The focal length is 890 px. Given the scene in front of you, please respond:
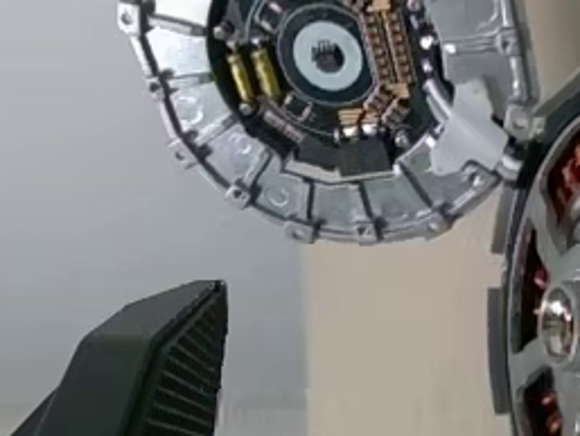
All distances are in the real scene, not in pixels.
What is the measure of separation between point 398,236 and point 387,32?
46 mm

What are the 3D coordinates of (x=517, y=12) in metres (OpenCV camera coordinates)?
(0.045, -0.041, 0.172)

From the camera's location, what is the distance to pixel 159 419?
3.00 inches

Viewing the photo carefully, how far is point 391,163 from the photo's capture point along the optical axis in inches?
7.95

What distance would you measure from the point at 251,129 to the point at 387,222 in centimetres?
3.9

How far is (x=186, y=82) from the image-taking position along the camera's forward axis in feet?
0.679

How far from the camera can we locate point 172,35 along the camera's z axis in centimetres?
20.0

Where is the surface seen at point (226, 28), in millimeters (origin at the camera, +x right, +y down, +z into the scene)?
(-14, -42, 198)

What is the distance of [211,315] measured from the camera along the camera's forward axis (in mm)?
97

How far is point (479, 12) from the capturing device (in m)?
0.175

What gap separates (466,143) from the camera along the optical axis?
189 millimetres

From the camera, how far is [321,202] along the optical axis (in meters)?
0.212

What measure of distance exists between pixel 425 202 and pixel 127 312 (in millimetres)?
119

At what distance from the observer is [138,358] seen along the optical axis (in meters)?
0.078

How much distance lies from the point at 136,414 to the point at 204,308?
2.3 centimetres

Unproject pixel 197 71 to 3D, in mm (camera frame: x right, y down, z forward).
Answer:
(-21, -34, 205)
